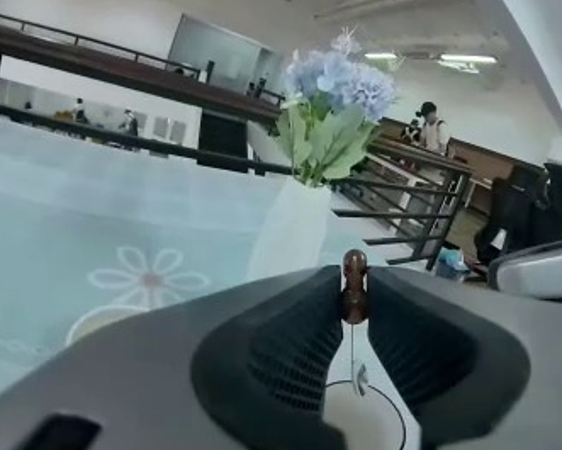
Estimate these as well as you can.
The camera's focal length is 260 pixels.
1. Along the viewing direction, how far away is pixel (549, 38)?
111.3 centimetres
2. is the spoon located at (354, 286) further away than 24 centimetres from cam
no
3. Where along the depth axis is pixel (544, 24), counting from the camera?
101.9 centimetres
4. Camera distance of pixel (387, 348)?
9.9 centimetres
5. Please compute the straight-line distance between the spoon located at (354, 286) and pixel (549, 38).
313.7 centimetres
